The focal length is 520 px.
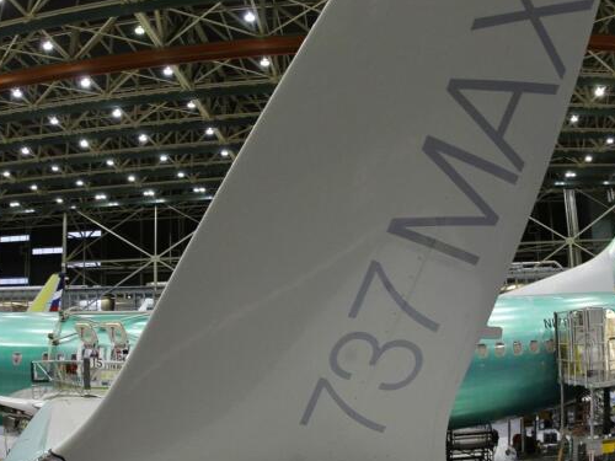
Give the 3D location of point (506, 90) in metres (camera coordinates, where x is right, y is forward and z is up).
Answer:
(0.73, 2.02, 0.51)

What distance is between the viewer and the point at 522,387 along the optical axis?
502 inches

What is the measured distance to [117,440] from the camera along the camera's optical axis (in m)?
2.42

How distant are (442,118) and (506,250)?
65 cm

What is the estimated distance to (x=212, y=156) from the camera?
103 ft

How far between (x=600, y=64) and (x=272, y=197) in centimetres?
2412

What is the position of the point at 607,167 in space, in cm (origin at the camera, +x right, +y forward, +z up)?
(1694, 3134, 347)

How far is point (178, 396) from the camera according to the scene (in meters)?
2.27

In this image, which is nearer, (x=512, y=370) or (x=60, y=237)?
(x=512, y=370)

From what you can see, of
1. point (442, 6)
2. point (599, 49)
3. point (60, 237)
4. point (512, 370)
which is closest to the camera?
point (442, 6)

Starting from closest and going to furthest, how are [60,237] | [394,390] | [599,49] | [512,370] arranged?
[394,390], [512,370], [599,49], [60,237]

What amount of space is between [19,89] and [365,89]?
789 inches

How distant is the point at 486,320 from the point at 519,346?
11.4 metres

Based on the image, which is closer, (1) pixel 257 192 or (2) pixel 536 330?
(1) pixel 257 192

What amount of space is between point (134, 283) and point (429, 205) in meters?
44.4

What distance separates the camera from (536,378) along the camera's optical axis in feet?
42.2

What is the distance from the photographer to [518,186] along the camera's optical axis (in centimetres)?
213

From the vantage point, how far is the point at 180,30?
17.4 metres

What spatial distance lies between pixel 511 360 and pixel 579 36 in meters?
11.9

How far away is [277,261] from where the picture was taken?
2139mm

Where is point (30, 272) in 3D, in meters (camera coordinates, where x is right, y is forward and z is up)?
(-26.88, 47.63, -4.06)

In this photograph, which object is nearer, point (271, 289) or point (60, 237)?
point (271, 289)

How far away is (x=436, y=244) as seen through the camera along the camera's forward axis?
219cm
